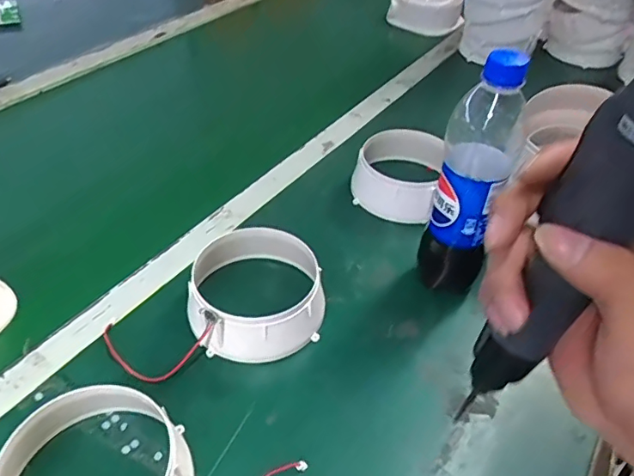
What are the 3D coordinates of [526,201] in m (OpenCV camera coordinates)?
(0.091, -0.016, 0.233)

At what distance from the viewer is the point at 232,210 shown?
628mm

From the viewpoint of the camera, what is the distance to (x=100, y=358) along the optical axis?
457mm

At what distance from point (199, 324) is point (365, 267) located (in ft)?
0.595

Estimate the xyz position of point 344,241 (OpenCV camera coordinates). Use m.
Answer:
(0.030, 0.004, 0.600)

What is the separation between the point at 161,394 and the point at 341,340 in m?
0.165

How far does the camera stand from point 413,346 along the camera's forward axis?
493 millimetres

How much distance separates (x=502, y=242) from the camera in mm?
227

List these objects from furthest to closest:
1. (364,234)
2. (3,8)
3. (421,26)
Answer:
1. (421,26)
2. (3,8)
3. (364,234)

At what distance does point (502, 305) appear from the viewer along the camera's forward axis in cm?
24.2

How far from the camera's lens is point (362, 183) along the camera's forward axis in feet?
2.079

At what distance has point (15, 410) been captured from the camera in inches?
16.98

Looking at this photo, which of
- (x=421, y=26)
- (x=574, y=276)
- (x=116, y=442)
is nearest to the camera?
(x=574, y=276)

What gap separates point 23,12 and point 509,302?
41.56 inches

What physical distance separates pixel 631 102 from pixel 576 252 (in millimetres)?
71

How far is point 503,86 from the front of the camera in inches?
15.64

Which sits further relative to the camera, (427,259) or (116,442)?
(427,259)

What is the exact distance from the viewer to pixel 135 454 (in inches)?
16.03

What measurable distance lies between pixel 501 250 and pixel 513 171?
0.890 feet

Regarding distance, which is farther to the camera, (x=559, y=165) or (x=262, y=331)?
(x=262, y=331)

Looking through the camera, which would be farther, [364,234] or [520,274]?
[364,234]

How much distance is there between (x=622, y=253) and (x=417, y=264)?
0.361 m

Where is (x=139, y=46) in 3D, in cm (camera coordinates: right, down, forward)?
(-30.4, -32.8, 92.1)
